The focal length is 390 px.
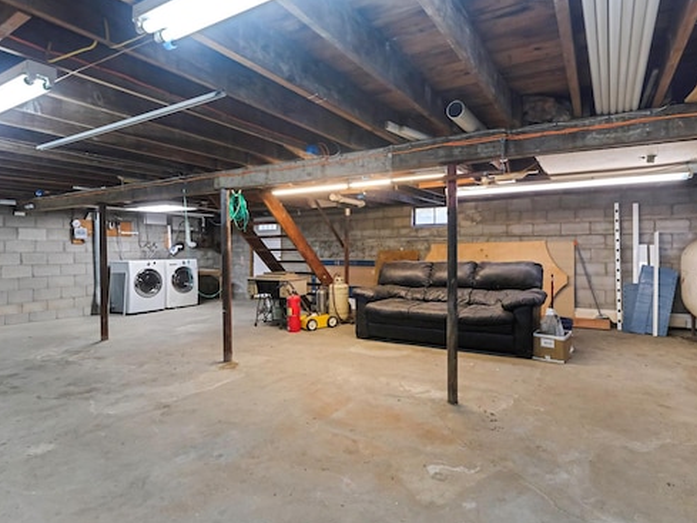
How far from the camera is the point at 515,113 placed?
2613 mm

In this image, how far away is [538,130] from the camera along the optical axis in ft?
8.62

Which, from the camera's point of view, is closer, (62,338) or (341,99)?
(341,99)

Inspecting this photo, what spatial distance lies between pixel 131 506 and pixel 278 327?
4117 millimetres

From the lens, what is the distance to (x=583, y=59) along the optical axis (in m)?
2.05

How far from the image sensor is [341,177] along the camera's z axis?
3631 millimetres

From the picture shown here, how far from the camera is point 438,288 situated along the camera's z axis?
17.8 ft

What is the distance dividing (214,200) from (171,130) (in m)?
3.93

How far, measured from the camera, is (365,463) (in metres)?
2.23

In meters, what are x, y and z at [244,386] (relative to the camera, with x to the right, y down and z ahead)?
(-0.89, 1.09, 3.51)

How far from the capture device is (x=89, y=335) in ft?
19.2

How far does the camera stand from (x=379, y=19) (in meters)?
1.72

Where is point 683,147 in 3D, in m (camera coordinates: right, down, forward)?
(2.60, -0.89, 2.84)

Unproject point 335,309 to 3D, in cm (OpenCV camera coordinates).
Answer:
(-18, 77, 625)

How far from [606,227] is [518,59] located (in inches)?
172

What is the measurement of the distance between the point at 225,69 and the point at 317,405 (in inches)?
93.4

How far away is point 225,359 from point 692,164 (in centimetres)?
501

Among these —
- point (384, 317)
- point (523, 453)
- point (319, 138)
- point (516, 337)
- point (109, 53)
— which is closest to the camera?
point (109, 53)

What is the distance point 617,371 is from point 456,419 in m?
2.02

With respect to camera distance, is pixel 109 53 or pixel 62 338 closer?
pixel 109 53

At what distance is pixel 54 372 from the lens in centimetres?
413

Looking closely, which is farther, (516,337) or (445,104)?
(516,337)

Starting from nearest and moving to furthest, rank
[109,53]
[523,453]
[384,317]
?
1. [109,53]
2. [523,453]
3. [384,317]
